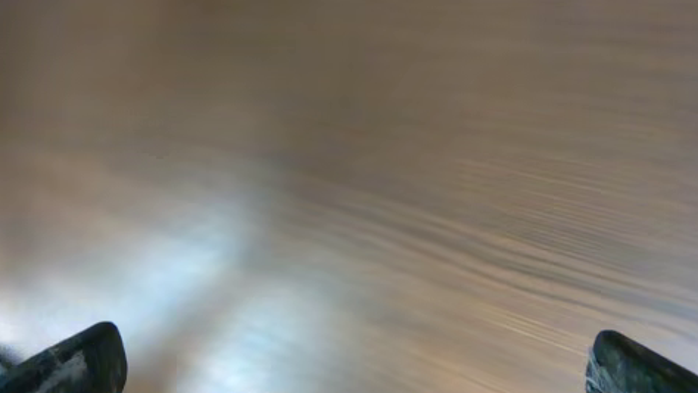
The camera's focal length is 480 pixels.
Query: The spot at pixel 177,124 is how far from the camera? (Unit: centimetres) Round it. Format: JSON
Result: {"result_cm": 43}
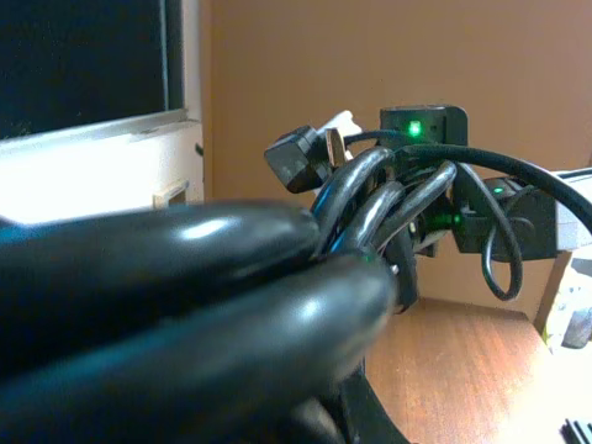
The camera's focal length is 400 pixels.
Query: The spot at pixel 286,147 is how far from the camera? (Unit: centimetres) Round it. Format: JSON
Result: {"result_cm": 29}
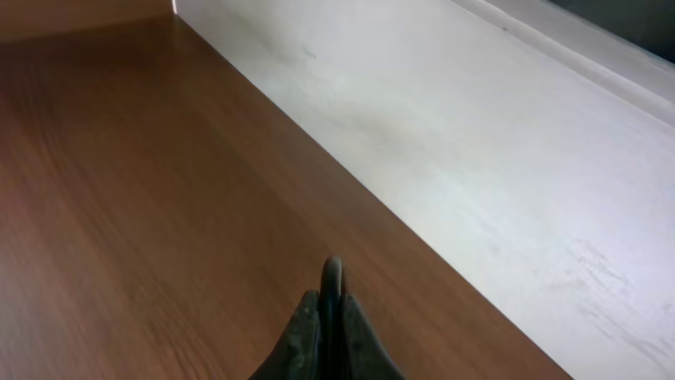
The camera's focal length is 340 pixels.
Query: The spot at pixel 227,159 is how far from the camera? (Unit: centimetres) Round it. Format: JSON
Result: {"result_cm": 65}
